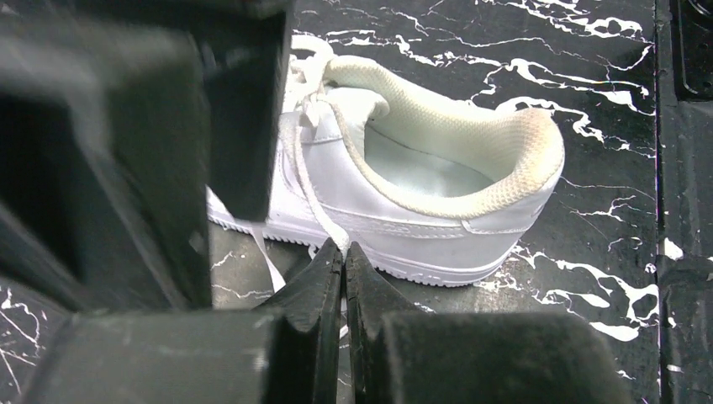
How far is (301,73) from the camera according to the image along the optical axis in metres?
0.168

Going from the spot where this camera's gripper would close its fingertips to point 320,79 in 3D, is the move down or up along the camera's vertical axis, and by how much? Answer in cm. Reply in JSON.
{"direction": "up", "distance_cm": 7.4}

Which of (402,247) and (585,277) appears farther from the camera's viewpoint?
(585,277)

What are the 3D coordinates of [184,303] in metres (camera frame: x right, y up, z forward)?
(-0.033, -0.019, 0.071)

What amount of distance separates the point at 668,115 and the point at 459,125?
0.676ft

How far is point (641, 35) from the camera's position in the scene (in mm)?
300

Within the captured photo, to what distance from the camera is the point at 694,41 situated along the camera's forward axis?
0.945ft

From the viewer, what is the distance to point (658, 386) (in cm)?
19.8

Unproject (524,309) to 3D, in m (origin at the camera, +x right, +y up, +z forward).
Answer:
(0.106, -0.063, 0.220)

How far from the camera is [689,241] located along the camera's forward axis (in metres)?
0.228

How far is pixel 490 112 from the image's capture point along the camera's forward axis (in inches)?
6.72

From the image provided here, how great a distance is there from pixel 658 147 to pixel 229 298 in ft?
1.048

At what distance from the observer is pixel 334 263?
11.7 centimetres

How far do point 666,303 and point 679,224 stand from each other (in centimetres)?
5.6

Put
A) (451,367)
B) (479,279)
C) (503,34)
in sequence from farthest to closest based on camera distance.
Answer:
(503,34)
(479,279)
(451,367)

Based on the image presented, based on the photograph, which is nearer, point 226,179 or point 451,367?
point 451,367

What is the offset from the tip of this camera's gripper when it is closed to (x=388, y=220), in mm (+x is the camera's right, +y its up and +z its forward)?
(20, 11, 18)

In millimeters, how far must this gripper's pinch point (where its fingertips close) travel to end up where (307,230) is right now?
69

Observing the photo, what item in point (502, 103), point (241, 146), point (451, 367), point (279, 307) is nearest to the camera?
point (451, 367)

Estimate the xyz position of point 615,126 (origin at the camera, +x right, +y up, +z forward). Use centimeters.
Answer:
(19.7, 5.9, 26.7)

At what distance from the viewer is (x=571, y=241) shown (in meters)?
0.234

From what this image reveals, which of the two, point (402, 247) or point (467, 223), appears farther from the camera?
point (402, 247)

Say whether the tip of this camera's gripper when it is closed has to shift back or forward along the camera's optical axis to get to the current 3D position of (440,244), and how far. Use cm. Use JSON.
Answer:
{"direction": "forward", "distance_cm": 2.1}

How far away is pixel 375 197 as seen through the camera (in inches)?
6.43

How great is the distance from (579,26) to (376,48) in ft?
0.580

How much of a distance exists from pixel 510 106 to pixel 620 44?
117 millimetres
